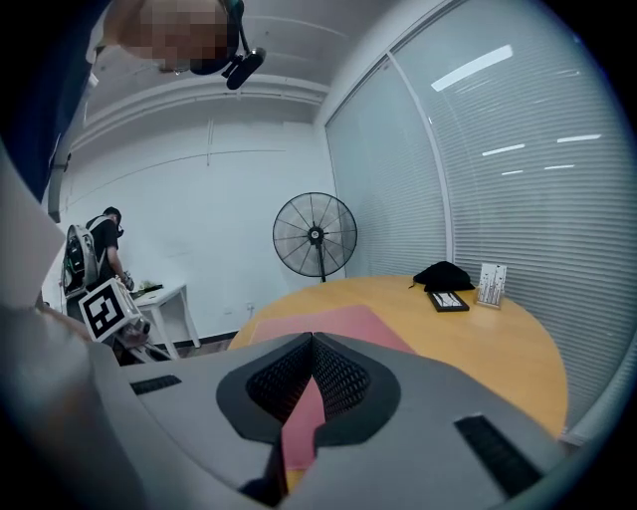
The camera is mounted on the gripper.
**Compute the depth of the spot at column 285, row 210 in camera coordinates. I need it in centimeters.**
~124.6 cm

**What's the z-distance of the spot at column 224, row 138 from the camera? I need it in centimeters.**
~120.6 cm

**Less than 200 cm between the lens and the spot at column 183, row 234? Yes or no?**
yes

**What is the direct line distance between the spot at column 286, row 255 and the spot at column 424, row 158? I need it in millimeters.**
~1206 mm

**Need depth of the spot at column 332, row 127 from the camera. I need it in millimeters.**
~1249 mm

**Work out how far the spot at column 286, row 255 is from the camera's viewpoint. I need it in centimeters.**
~129.2 cm

